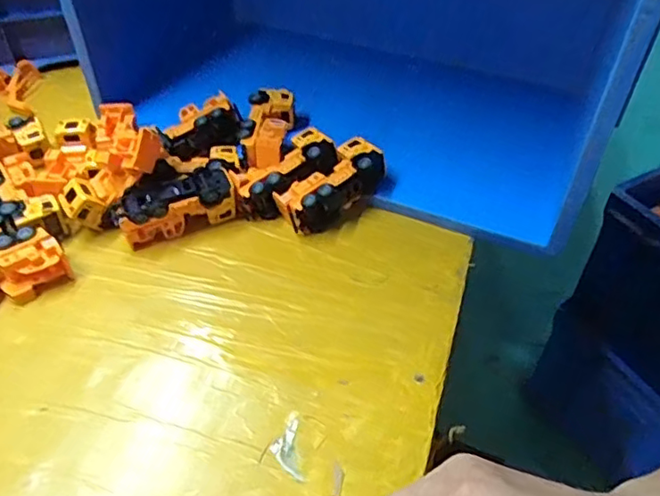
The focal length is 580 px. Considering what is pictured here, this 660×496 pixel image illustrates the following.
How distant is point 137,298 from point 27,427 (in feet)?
0.409

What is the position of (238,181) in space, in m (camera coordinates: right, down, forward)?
(-0.083, -0.060, 0.524)

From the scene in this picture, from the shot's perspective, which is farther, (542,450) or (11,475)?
(542,450)

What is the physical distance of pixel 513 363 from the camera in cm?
125.1

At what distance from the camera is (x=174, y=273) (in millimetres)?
494

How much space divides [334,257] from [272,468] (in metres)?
0.197

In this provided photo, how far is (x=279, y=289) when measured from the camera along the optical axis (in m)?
0.483

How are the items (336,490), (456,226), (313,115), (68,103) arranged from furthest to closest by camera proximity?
(313,115) → (68,103) → (456,226) → (336,490)

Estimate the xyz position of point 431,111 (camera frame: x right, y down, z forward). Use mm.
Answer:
(152, -206, 869)

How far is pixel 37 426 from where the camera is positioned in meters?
0.393

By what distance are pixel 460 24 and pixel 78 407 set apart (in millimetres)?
580

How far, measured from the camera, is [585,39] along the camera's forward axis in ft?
2.150

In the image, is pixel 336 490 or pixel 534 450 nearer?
pixel 336 490

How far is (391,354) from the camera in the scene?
17.18 inches

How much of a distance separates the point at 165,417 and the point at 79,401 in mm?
65

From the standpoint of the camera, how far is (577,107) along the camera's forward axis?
764 mm

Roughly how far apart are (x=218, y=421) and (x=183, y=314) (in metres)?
0.102

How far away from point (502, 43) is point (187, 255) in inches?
18.11

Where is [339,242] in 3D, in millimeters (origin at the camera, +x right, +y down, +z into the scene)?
(9, -5, 527)

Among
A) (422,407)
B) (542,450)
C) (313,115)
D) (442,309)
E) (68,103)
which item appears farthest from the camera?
(542,450)

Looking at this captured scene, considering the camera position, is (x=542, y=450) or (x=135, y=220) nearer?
(x=135, y=220)

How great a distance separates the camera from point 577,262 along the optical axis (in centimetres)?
130.5

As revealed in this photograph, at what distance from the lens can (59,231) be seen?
1.662 ft
